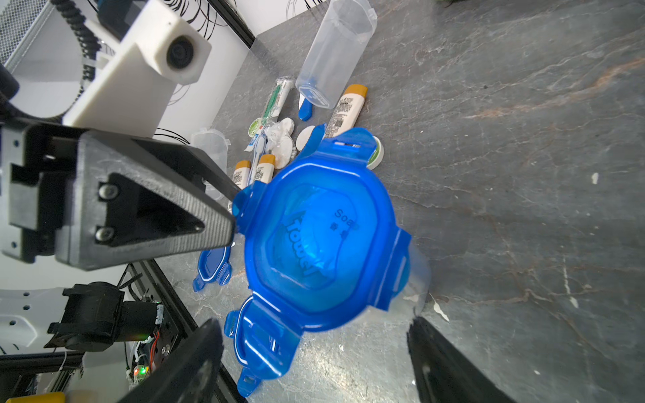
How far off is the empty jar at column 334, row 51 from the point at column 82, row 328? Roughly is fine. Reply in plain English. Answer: Somewhere around 546 mm.
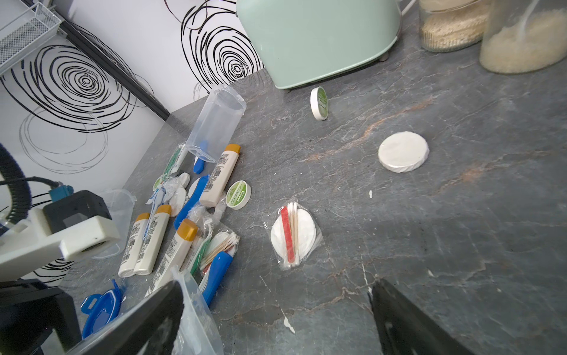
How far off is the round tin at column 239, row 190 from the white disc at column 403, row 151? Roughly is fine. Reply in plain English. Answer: Somewhere around 230 mm.
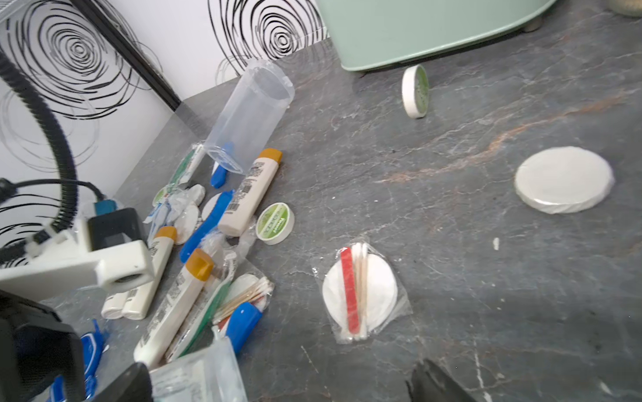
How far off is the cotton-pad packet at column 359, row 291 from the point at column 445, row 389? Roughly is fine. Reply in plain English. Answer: Somewhere around 147 mm.
